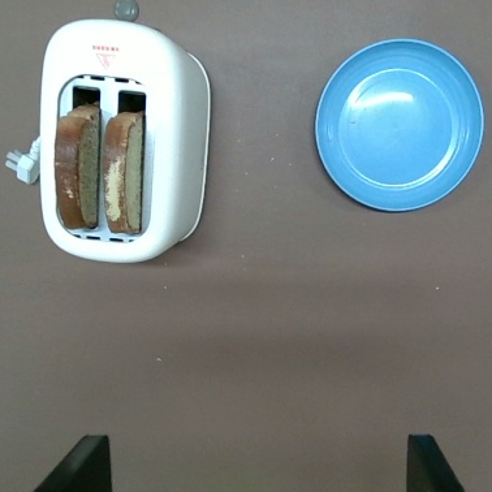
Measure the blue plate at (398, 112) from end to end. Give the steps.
Physical size ≈ 19.8 cm
Edges: (400, 39), (400, 210)
Size in pixels = 210 - 39 = 171 px
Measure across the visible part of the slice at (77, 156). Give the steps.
Physical size ≈ 10.5 cm
Edges: (77, 107), (77, 228)
Size in pixels = 228 - 107 = 121 px
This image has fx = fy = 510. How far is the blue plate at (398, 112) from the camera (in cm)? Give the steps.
Distance from the camera = focal length · physical size / size in pixels = 510 · 19.8 / 171 = 59.1 cm
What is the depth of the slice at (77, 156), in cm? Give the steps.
Distance from the camera = focal length · physical size / size in pixels = 510 · 10.5 / 121 = 44.3 cm
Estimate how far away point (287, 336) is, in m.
0.672
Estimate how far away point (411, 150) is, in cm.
61.7
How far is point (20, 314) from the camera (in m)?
0.663
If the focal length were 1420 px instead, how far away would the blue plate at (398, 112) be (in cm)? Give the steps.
Distance from the camera = focal length · physical size / size in pixels = 1420 · 19.8 / 171 = 164.4 cm
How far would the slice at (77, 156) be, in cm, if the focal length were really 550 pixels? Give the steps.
Distance from the camera = focal length · physical size / size in pixels = 550 · 10.5 / 121 = 47.7 cm
